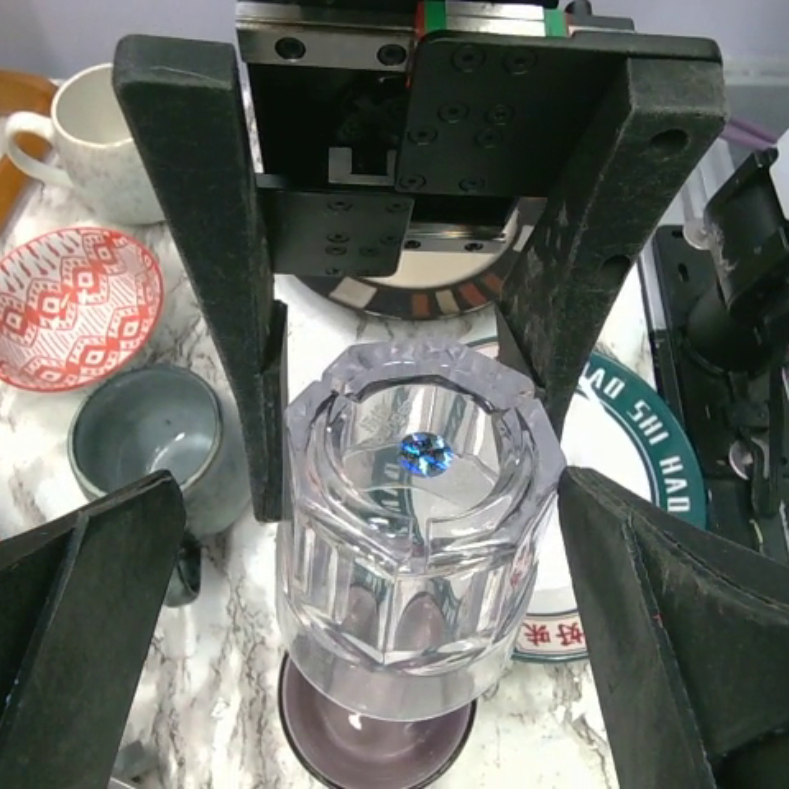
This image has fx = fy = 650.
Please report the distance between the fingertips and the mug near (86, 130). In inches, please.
16.4 inches.
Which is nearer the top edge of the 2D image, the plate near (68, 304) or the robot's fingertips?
The plate near (68, 304).
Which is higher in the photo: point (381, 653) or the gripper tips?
The gripper tips.
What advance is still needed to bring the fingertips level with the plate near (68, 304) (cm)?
25.8 centimeters.
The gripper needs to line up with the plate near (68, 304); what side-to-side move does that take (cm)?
Left 22.1 centimeters.
